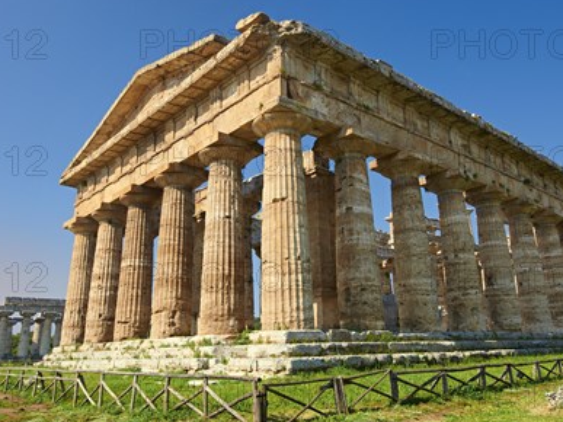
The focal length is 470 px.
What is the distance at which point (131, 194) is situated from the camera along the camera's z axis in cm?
2248

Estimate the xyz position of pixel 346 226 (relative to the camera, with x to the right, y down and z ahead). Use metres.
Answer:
(2.34, 0.53, 16.86)

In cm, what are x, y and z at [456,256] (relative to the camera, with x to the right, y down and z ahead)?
(760, 197, 2054)

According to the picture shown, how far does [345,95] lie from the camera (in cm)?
1723

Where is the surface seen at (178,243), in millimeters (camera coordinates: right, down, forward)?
(-4332, 1354, 19808)

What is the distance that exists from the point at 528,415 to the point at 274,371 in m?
5.69

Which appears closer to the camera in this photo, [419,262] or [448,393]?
[448,393]

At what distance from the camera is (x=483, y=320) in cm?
2003

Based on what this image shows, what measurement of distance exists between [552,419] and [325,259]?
13.4 m

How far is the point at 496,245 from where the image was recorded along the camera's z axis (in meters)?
22.7

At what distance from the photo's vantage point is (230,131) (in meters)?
17.0

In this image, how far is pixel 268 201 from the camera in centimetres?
1518

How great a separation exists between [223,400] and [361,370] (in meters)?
4.67

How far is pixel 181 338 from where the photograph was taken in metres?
16.8

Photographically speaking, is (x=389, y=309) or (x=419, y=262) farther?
(x=389, y=309)

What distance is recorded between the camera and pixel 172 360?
15.0 meters

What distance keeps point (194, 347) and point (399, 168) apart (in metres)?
10.7

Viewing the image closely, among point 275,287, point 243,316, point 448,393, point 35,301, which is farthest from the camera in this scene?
point 35,301

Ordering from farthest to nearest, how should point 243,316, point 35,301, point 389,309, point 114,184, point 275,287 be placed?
1. point 35,301
2. point 389,309
3. point 114,184
4. point 243,316
5. point 275,287

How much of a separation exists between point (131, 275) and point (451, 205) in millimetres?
14898

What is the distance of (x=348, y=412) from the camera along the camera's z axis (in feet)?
29.9

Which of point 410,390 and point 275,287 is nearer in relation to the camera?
point 410,390

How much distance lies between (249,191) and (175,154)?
6.72 m
